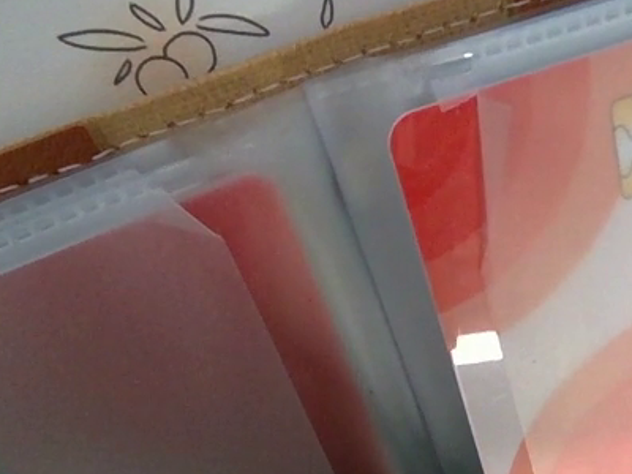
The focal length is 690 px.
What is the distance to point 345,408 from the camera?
0.079 meters

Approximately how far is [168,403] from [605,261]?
0.166ft

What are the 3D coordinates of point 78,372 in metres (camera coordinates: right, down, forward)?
(-0.024, 0.014, 0.073)

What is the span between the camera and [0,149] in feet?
0.250

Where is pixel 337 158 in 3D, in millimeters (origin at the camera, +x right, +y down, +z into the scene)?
(2, -8, 69)

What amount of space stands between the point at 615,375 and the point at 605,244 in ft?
0.059

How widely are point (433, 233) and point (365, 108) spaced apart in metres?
0.014

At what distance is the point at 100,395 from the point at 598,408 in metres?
0.058

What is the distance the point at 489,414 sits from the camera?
3.09 inches

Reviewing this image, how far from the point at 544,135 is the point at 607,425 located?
0.129ft

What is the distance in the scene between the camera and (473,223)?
70mm

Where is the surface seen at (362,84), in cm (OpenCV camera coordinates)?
(0.5, -1.5, 6.7)

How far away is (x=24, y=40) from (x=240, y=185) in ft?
0.083

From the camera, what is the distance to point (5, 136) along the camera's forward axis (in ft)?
0.250

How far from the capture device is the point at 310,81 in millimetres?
70

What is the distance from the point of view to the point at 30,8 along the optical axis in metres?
0.073

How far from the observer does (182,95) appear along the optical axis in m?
0.074

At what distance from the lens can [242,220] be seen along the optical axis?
0.070m
